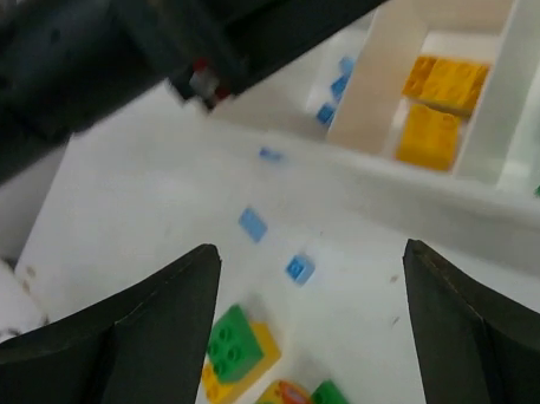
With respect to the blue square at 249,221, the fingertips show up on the right side of the frame.
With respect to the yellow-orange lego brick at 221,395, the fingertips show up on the right side of the frame.
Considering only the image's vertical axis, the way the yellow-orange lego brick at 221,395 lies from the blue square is down.
